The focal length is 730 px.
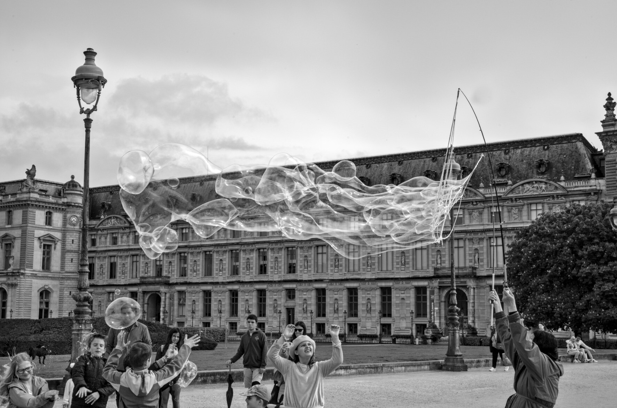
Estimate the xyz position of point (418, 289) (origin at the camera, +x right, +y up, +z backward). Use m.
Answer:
(10.12, -7.87, -67.56)

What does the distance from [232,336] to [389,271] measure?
52.2 feet

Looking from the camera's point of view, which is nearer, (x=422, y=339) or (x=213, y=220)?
(x=213, y=220)

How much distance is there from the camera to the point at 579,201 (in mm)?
59188

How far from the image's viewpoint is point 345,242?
1900 cm

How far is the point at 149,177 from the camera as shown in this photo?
635 inches

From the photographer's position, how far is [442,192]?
18.2m

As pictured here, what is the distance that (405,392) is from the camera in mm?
19469

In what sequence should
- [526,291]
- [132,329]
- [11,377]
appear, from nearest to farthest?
[11,377] < [132,329] < [526,291]

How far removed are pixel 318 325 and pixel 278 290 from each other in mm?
5466

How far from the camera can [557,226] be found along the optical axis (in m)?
45.0

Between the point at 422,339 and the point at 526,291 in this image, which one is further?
the point at 422,339

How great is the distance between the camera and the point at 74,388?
933 cm

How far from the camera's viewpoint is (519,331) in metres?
7.43

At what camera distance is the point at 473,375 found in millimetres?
25250

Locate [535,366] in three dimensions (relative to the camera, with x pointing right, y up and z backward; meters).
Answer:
(2.31, -1.65, -7.44)

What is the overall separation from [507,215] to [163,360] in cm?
5700

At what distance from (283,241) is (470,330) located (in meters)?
21.5

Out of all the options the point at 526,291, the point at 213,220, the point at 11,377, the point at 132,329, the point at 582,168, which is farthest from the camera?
the point at 582,168

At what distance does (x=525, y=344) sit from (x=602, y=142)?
174 feet

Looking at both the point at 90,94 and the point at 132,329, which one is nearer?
the point at 132,329

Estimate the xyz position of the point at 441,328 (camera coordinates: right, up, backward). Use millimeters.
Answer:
(11737, -10909, -64438)

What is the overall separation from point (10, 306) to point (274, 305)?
29172 mm
